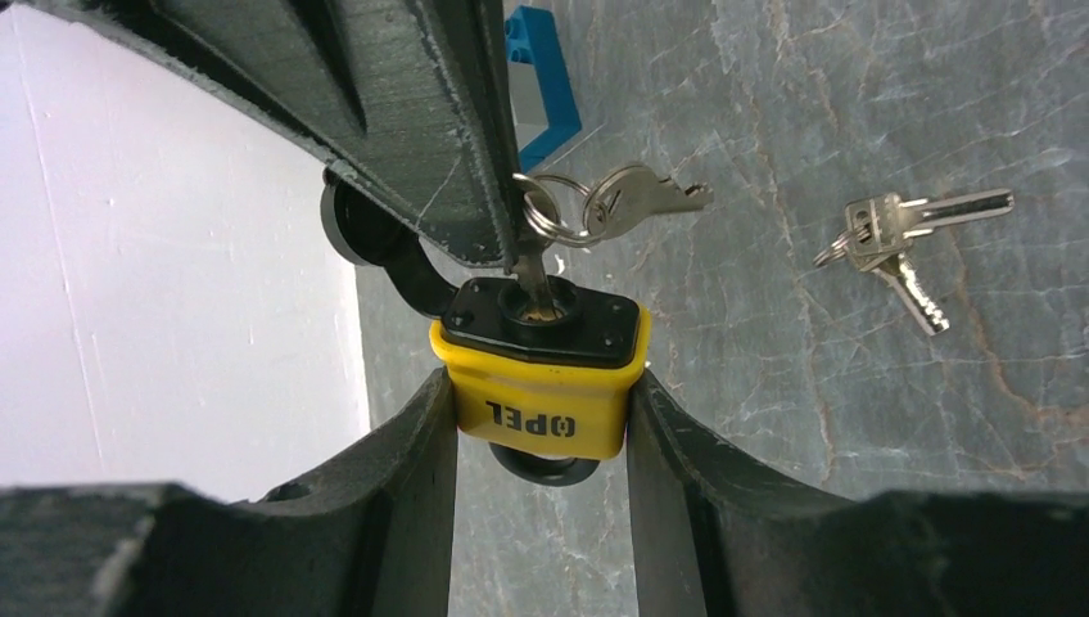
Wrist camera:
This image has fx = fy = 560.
[request] How far from the camera would you say the thin silver-grey key @ 633,196 is? Report lengths in cm.
[reply] 11.8 cm.
[request] How wide should I open the fingers to get around the small yellow padlock @ 542,373? Report lengths in cm.
[reply] 4.6 cm.
[request] From this vantage point, how far off is the small yellow padlock @ 542,373? Report lengths in cm.
[reply] 12.0 cm.
